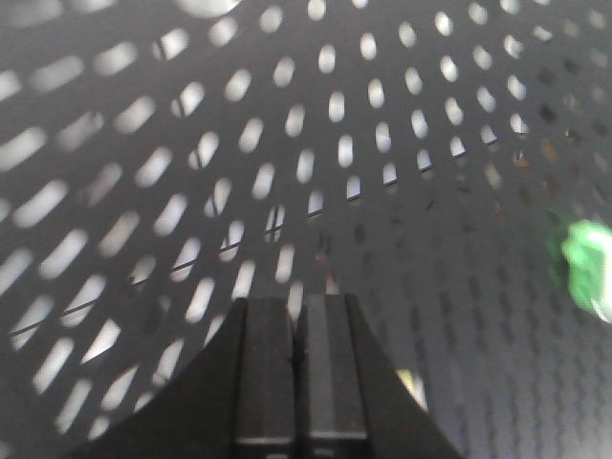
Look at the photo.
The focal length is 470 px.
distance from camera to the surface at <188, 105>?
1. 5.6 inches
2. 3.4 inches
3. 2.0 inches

1

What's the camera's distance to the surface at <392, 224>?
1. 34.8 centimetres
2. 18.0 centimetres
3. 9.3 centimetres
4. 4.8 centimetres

2

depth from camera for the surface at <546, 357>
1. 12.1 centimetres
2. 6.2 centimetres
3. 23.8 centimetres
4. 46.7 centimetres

3

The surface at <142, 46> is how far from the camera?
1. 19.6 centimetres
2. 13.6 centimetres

2

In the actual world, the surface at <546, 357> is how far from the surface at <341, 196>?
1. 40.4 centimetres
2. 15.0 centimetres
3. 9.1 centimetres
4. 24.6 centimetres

2

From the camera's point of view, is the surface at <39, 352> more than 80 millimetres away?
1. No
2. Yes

2

